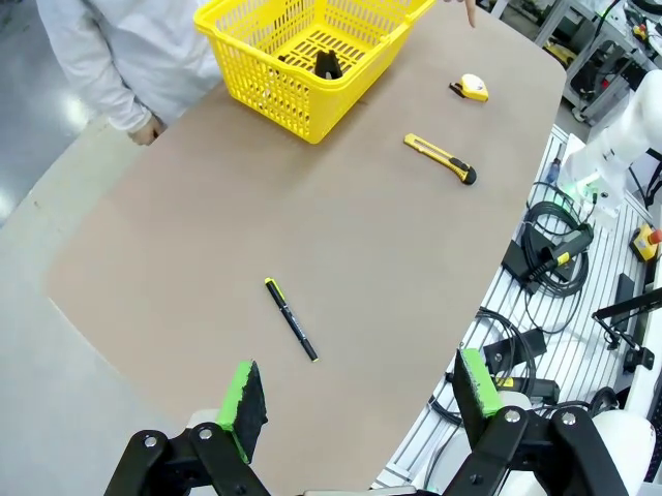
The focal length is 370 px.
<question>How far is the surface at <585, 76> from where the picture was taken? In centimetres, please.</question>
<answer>204.3</answer>
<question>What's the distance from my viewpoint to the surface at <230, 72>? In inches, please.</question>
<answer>20.4</answer>
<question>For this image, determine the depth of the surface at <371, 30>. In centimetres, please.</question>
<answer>64.9</answer>
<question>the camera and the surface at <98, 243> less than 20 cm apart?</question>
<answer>no</answer>
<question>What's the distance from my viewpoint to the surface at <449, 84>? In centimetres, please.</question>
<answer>69.4</answer>
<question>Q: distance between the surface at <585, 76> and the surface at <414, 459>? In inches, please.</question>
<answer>110.1</answer>
